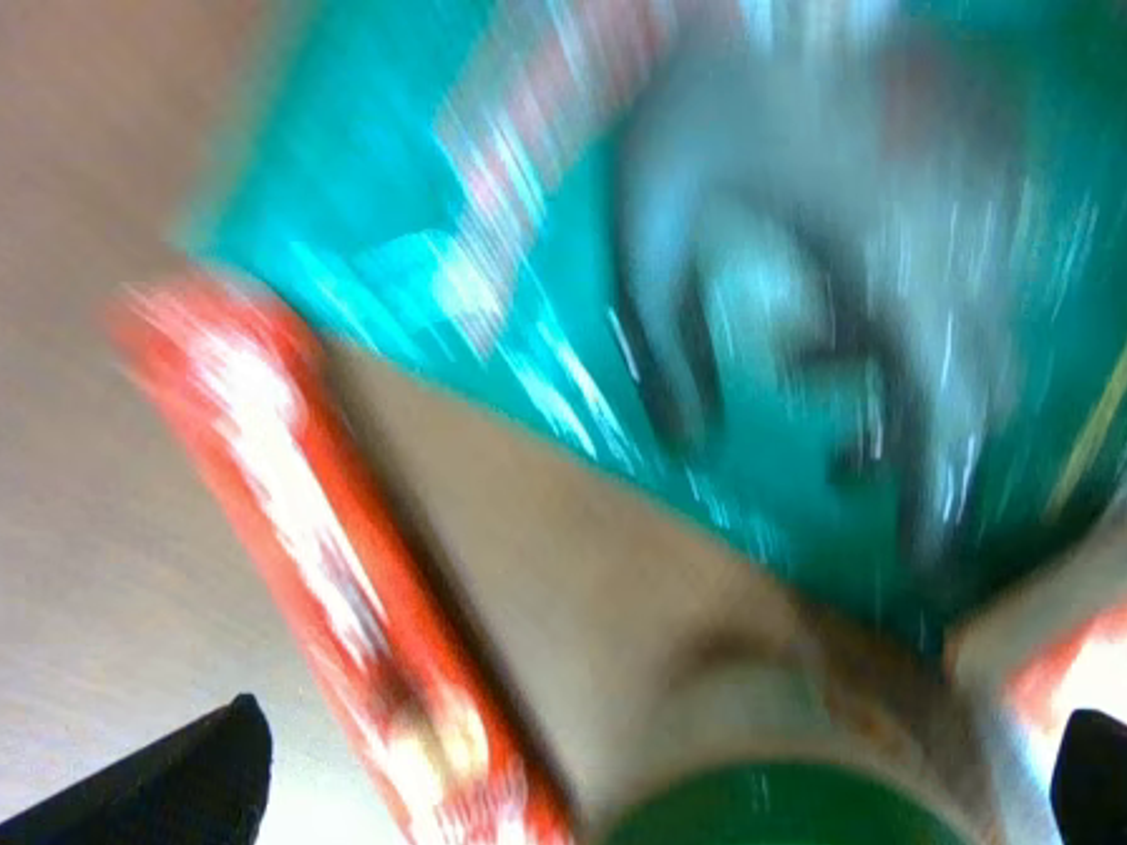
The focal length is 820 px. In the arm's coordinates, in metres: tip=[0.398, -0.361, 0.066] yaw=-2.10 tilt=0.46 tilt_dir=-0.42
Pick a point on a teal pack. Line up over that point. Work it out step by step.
Teal pack: pixel (871, 303)
Where the gripper would land: (681, 627)
Error right in the image: about 0.038 m
Error up in the image: about 0.066 m
Image right, in the arm's axes = (cos(yaw), sin(yaw)) = (cos(-2.10), sin(-2.10)) = (-0.505, -0.863)
Image up, in the arm's axes = (-sin(yaw), cos(yaw)) = (0.863, -0.505)
Move = error right * image right + error up * image up = 0.038 * (-0.505, -0.863) + 0.066 * (0.863, -0.505) = (0.038, -0.066) m
New position = tip + move = (0.398, -0.361) + (0.038, -0.066) = (0.436, -0.427) m
Distance to move = sqrt(0.038^2 + (-0.066)^2) = 0.076 m
Lined up before the move (within 0.02 m)? 0.076 >= 0.02, so no
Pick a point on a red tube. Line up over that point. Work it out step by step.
Red tube: pixel (345, 577)
Where the gripper would land: (681, 627)
Error right in the image: about -0.069 m
Error up in the image: about 0.011 m
Image right, in the arm's axes = (cos(yaw), sin(yaw)) = (cos(-2.10), sin(-2.10)) = (-0.505, -0.863)
Image up, in the arm's axes = (-sin(yaw), cos(yaw)) = (0.863, -0.505)
Move = error right * image right + error up * image up = -0.069 * (-0.505, -0.863) + 0.011 * (0.863, -0.505) = (0.044, 0.054) m
New position = tip + move = (0.398, -0.361) + (0.044, 0.054) = (0.442, -0.307) m
Distance to move = sqrt(0.044^2 + 0.054^2) = 0.070 m
Lined up before the move (within 0.02 m)? 0.070 >= 0.02, so no
